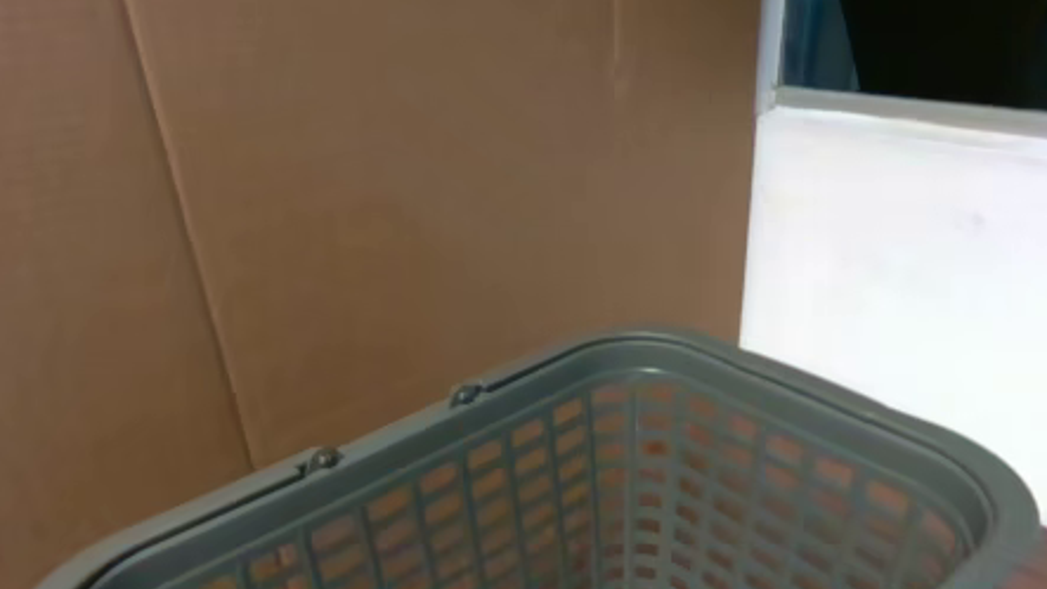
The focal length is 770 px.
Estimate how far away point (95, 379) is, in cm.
45.1
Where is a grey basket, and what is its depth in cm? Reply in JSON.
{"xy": [646, 479], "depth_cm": 57.8}
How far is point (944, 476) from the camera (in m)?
0.404
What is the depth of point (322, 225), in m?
0.519
